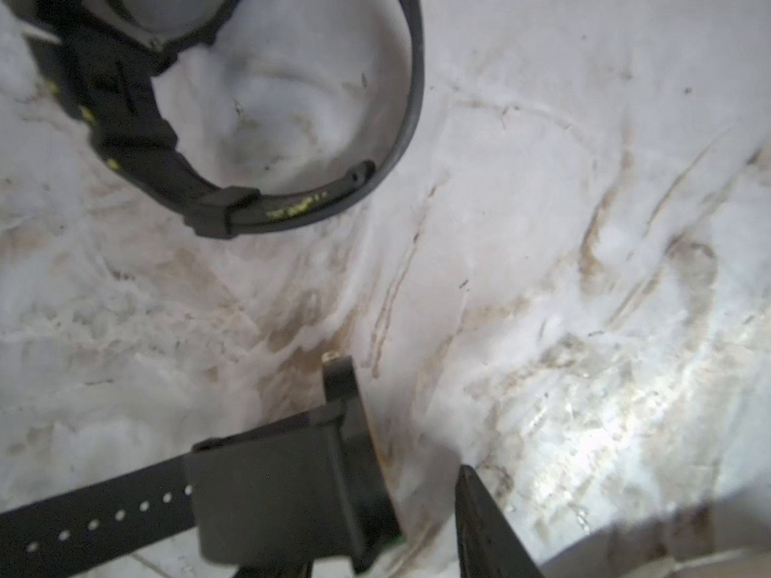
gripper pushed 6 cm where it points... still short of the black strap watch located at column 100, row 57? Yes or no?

no

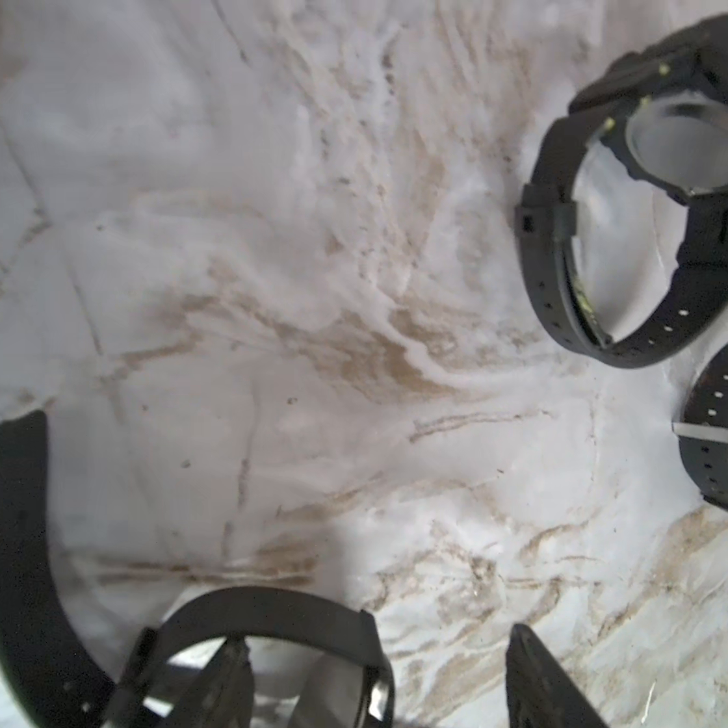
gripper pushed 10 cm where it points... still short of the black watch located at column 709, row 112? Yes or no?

no

